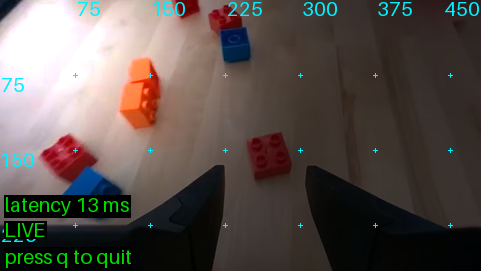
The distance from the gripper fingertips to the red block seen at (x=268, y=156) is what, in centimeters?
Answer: ~9.4 cm
